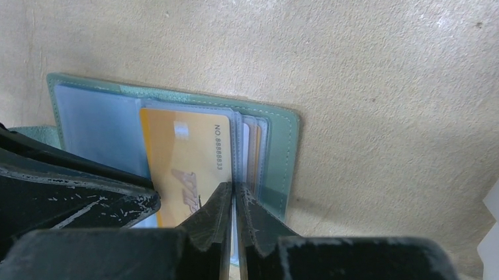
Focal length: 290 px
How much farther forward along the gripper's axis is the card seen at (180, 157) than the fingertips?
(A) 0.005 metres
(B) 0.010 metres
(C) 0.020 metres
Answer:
(C) 0.020 metres
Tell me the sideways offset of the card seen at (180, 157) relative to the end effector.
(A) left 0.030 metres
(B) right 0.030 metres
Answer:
(A) left 0.030 metres
